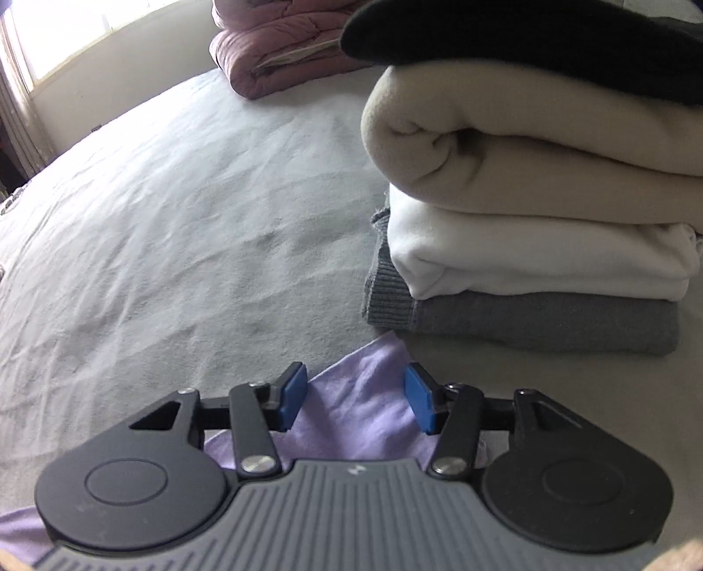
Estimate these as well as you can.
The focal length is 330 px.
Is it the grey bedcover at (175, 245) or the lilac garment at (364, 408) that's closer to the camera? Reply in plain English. The lilac garment is in front.
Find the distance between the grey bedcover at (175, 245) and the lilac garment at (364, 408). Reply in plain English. I'd say 215 mm.
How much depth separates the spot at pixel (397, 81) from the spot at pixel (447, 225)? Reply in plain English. 38 mm behind.
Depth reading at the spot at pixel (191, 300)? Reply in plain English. About 211 mm from the camera.
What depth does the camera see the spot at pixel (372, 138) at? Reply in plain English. The depth is 108 mm.
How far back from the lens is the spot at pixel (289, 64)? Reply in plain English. 483 mm, roughly.
